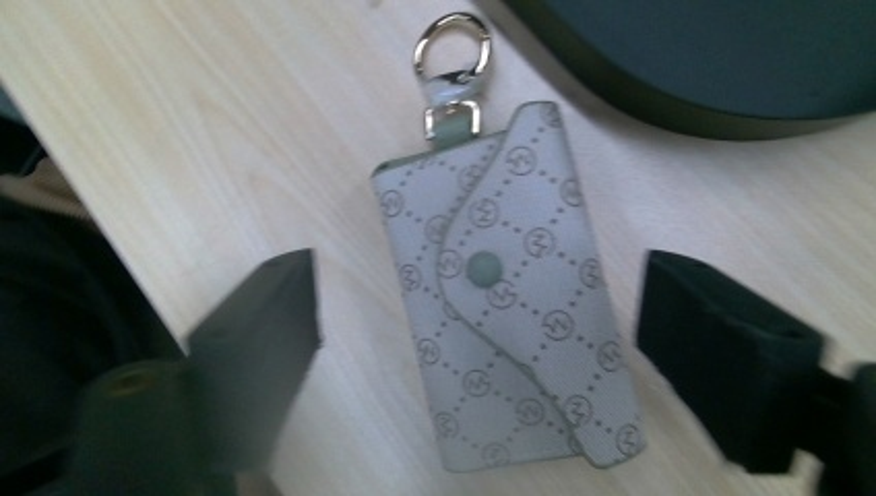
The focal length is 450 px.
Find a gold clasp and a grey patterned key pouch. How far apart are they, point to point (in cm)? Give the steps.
Gold clasp: pixel (451, 52), depth ≈ 15.7 cm
Grey patterned key pouch: pixel (511, 280), depth ≈ 13.0 cm
Offset in the image plane ≈ 7.9 cm
Depth offset = 15.7 − 13.0 = 2.7 cm
Total distance = √(offset in the image plane² + depth offset²) = √(7.9² + 2.7²) = 8.3 cm
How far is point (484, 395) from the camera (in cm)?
13.8
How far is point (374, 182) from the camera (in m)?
0.147
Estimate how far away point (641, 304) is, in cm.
9.6
